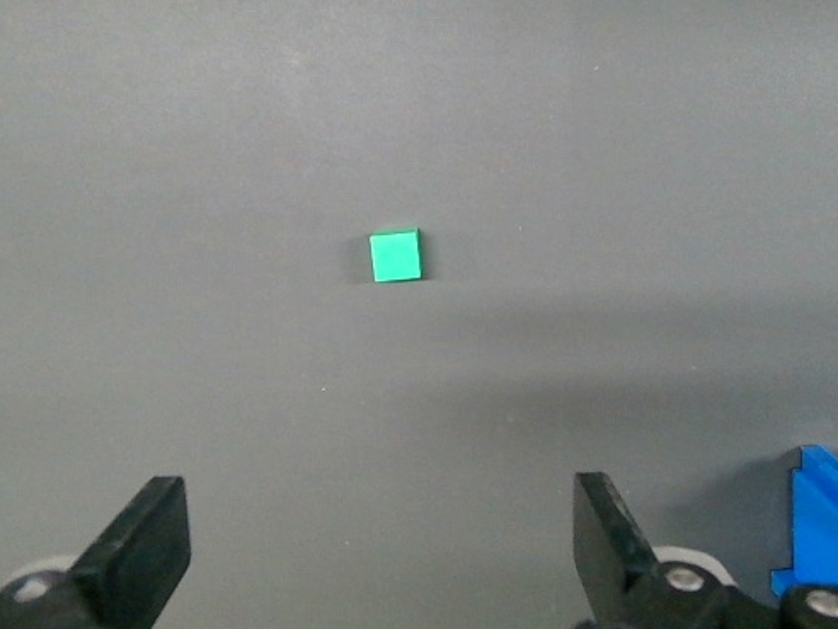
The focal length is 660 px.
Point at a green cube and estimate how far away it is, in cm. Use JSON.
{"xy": [394, 251], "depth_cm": 51.0}
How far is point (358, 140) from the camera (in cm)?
51.7
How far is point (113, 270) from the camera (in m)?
0.540
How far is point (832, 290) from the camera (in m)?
0.528
